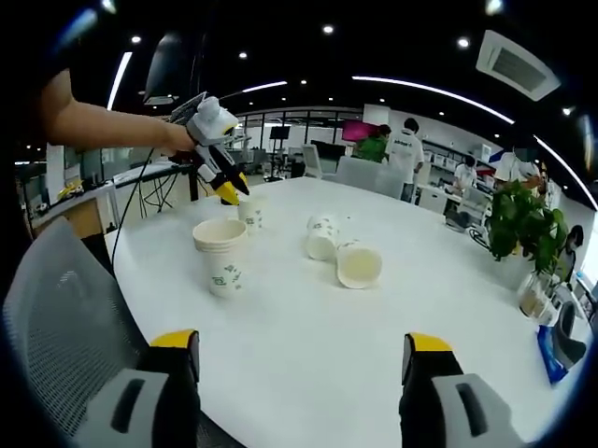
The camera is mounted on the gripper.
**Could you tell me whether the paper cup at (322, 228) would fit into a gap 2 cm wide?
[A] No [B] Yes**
A

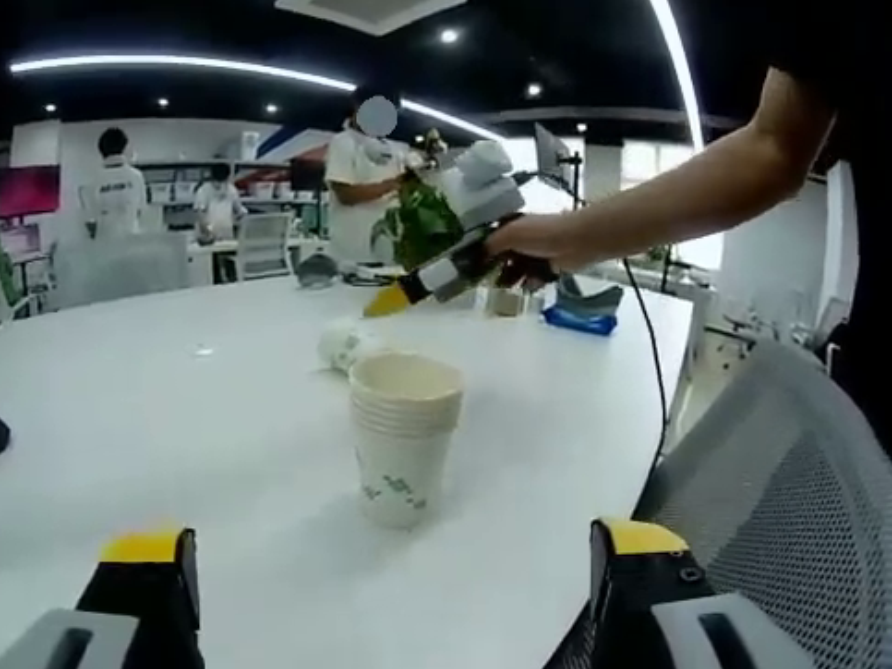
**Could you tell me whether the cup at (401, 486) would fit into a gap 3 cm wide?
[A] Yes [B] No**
B

